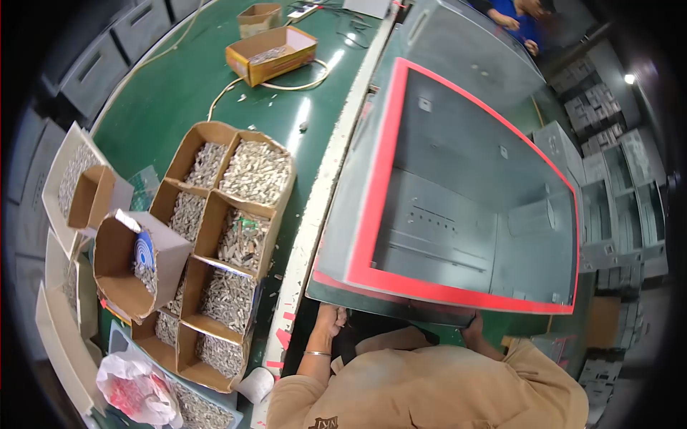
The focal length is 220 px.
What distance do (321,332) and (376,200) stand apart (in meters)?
0.356

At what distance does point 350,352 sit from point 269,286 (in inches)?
8.89

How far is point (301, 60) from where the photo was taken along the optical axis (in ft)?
1.648

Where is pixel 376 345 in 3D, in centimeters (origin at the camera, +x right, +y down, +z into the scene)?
(6.2, 23.0, 38.3)

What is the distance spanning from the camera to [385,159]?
0.201 m

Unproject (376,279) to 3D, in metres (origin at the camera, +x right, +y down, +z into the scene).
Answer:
(0.027, 0.044, 0.182)

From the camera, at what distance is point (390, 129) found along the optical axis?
0.209 m

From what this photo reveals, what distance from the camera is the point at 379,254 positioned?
1.670 feet

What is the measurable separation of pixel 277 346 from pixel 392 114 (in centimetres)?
48.0

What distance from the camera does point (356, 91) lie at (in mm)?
549

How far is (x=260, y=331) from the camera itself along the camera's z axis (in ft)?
1.401

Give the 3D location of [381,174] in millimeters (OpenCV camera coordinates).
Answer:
(34, -48, 197)

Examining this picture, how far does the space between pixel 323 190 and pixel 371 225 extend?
32.1 centimetres

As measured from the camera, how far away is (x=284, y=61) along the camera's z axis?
461 mm

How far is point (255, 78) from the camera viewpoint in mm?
467

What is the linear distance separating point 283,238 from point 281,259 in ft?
0.150

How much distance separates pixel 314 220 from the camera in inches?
18.81
